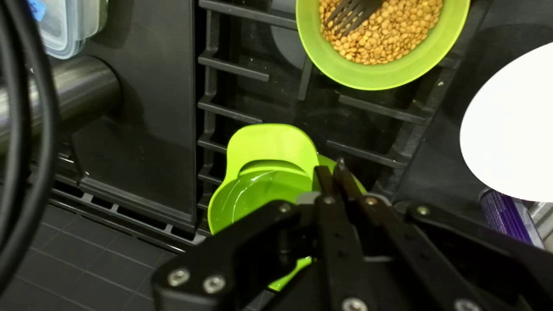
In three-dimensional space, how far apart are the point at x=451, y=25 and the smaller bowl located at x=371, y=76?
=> Around 6.7 centimetres.
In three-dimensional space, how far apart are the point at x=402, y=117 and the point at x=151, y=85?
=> Around 30.4 centimetres.
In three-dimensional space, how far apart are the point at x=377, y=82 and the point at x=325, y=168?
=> Around 13.2 centimetres.
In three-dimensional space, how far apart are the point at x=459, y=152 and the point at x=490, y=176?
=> Around 7.6 centimetres.
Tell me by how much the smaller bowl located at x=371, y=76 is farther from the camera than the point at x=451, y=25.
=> Around 4.3 centimetres.
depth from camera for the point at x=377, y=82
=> Around 26.1 centimetres.
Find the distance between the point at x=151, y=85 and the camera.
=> Around 40.6 centimetres.
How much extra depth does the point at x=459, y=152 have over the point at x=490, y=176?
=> Around 7.0 centimetres.
